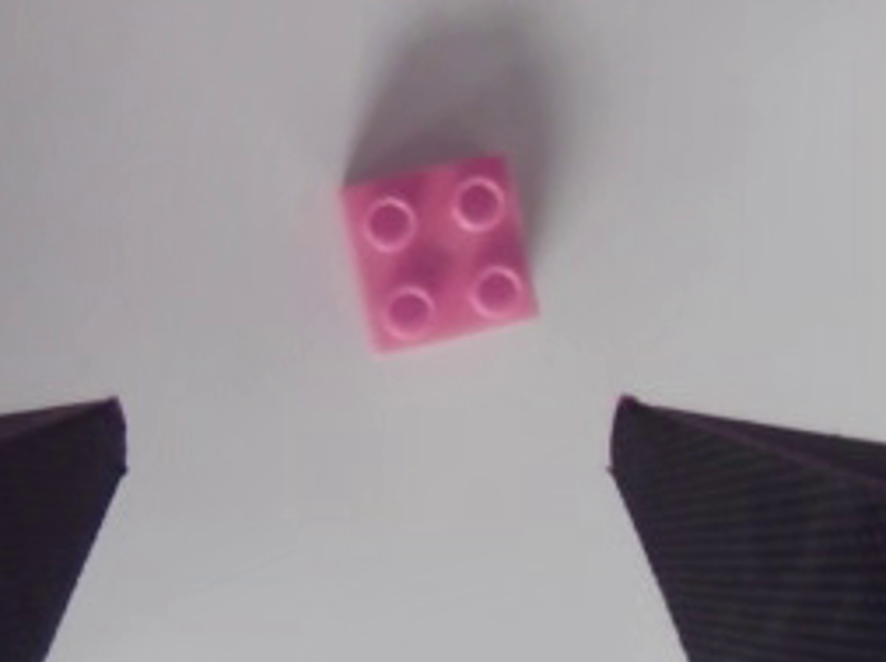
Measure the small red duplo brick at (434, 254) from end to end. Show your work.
Actual size ~ 3.0 cm
Edges: (358, 271), (523, 235)
Size in pixels = sqrt((523 - 358)**2 + (271 - 235)**2) = 169 px
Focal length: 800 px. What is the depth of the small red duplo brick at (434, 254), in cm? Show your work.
Distance = focal length * actual size / size in pixels = 800 * 3.0 / 169 = 14.2 cm
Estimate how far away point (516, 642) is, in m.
0.17
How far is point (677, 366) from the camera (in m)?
0.17
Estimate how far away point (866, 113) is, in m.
0.16
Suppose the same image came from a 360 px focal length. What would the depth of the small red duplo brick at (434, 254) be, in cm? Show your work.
Distance = focal length * actual size / size in pixels = 360 * 3.0 / 169 = 6.4 cm
